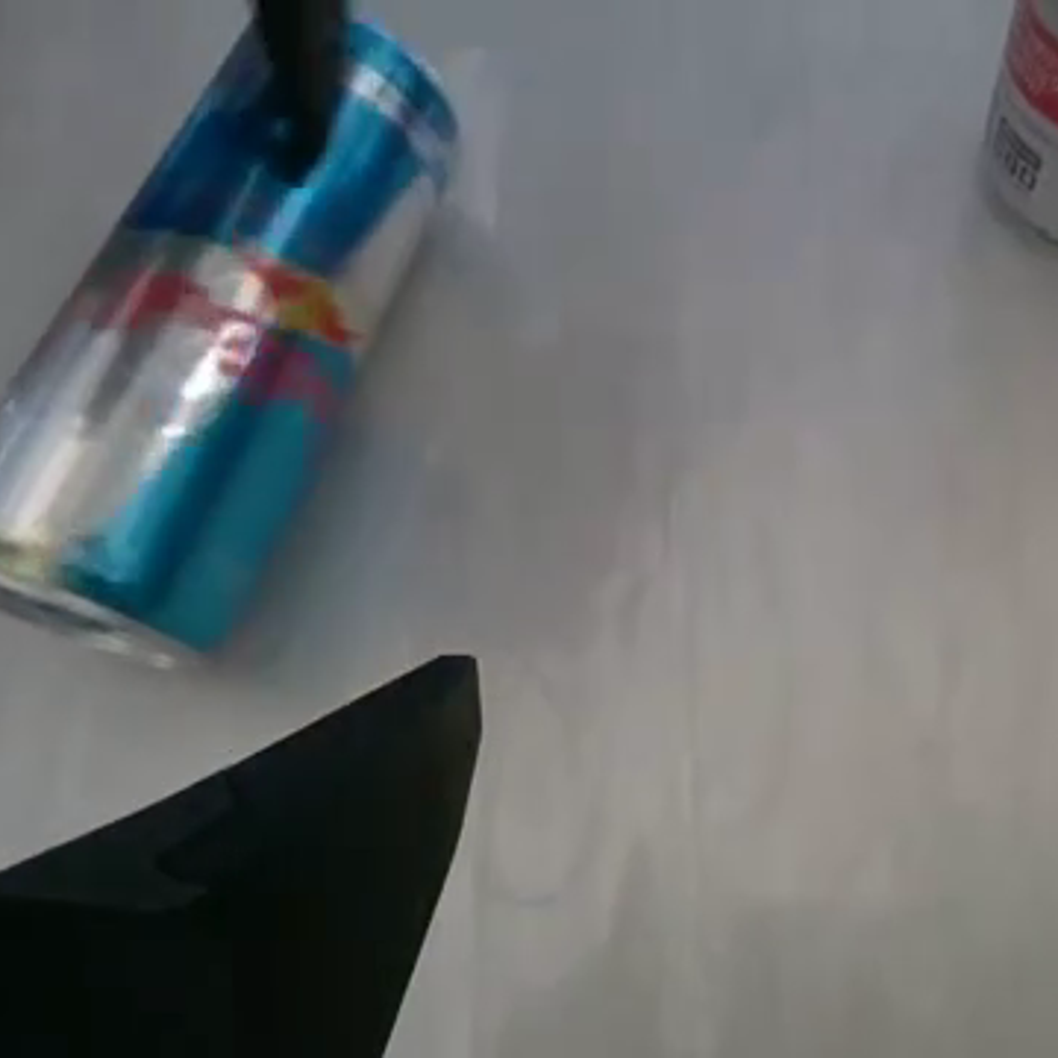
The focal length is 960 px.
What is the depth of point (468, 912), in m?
0.166
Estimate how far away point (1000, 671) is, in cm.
17.4
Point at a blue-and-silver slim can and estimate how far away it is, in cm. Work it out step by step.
Pixel: (130, 483)
Edges: (93, 262), (330, 416)
Apparent size = sqrt((330 - 93)**2 + (416 - 262)**2) = 283 px
True size ~ 4.9 cm
Distance from the camera = focal length * true size / apparent size = 960 * 4.9 / 283 = 16.6 cm
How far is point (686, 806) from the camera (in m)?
0.170
